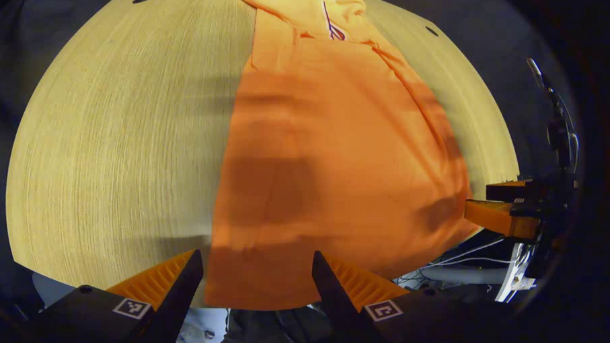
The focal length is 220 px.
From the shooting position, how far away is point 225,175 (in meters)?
0.185

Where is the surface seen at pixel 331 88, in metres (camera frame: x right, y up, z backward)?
(0.036, 0.112, -0.243)

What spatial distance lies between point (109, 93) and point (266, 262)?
29.3 centimetres

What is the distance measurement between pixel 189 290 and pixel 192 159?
13.6 cm

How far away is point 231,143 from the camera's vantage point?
7.65 inches

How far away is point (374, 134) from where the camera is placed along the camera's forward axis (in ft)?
0.773

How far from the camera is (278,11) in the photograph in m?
0.274

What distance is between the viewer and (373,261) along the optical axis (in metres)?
0.195

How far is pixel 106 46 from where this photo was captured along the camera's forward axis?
17.8cm

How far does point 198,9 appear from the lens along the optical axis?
246mm

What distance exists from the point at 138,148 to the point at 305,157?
0.172 m

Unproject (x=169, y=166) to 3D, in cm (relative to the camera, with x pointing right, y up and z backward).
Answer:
(-12.7, 0.5, -17.5)

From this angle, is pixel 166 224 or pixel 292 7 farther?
pixel 292 7

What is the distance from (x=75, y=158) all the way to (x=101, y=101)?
9.0cm

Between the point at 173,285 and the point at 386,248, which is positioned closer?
the point at 173,285

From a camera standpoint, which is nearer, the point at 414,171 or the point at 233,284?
the point at 233,284

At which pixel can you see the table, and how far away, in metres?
[118, 136], 0.163 metres

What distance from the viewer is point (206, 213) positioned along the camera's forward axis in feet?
0.577
